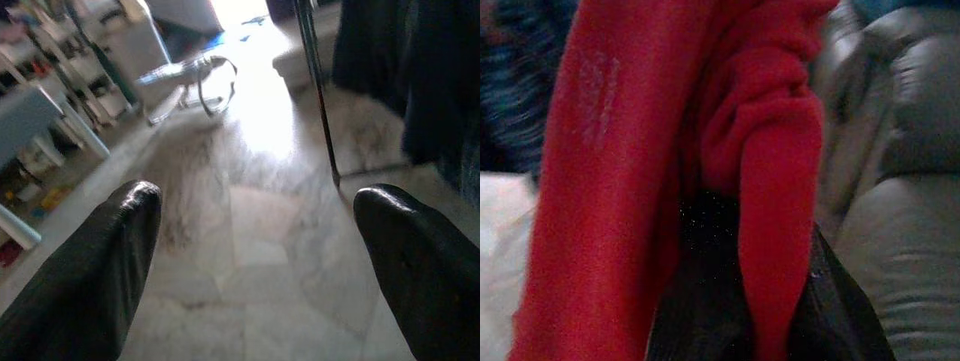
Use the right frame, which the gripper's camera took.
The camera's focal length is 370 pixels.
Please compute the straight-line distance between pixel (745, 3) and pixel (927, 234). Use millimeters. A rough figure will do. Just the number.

437

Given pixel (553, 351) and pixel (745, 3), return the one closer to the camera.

pixel (745, 3)

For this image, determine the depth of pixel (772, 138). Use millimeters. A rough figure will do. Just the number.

62

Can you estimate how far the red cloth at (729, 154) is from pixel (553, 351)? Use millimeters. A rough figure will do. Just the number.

82

